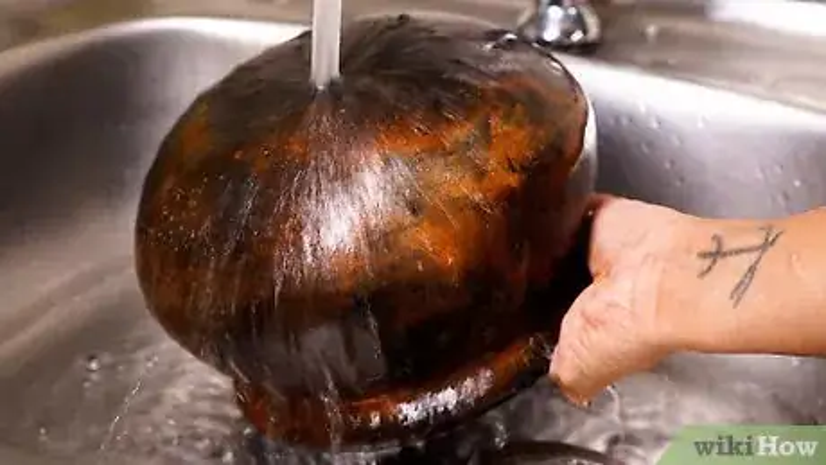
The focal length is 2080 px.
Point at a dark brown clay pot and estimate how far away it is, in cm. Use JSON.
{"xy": [370, 228], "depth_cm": 90.6}
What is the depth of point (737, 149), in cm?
111.9
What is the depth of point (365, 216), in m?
0.905
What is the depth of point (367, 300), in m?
0.909
